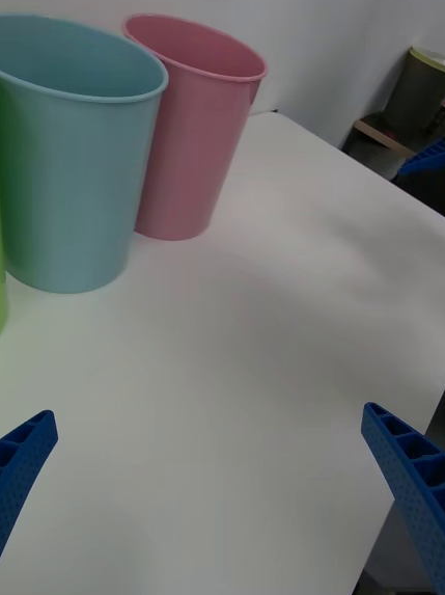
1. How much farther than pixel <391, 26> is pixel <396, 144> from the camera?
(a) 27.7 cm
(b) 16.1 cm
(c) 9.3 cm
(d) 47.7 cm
(a)
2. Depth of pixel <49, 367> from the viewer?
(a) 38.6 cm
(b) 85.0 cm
(a)
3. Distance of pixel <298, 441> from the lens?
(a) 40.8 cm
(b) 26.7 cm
(a)
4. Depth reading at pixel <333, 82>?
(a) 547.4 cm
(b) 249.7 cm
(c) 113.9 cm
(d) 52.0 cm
(c)
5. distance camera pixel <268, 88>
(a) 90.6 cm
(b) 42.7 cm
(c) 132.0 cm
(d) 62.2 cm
(a)
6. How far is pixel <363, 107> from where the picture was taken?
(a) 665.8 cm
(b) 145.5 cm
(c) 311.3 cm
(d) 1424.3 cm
(b)
